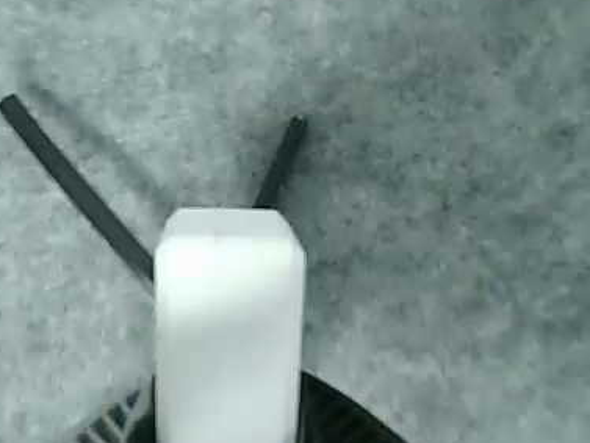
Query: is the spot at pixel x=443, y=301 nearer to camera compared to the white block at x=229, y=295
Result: no
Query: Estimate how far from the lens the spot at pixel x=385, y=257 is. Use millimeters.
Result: 152 mm
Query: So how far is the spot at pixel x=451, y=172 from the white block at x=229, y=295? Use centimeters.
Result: 6.7 cm
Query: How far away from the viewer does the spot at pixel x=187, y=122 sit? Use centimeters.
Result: 15.5 cm
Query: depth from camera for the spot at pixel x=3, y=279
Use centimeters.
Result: 16.1 cm
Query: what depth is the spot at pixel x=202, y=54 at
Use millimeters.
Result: 154 mm
